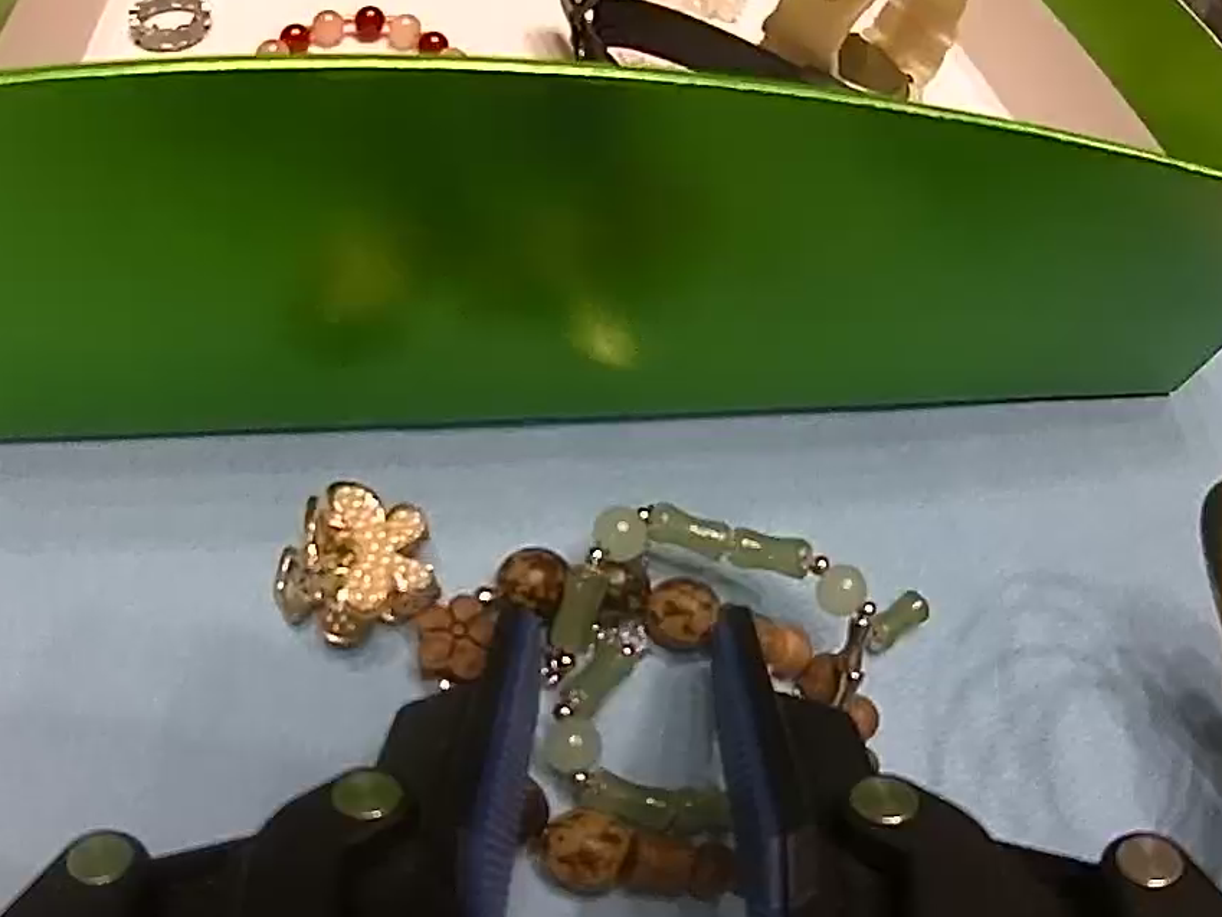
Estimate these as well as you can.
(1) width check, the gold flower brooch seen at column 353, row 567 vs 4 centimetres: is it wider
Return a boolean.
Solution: False
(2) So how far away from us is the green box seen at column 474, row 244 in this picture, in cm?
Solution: Approximately 11.0 centimetres
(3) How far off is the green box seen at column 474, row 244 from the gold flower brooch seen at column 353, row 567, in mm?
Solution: Approximately 48 millimetres
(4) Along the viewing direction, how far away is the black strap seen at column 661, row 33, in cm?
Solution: Approximately 19.9 centimetres
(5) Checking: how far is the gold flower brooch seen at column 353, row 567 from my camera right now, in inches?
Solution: Approximately 4.6 inches
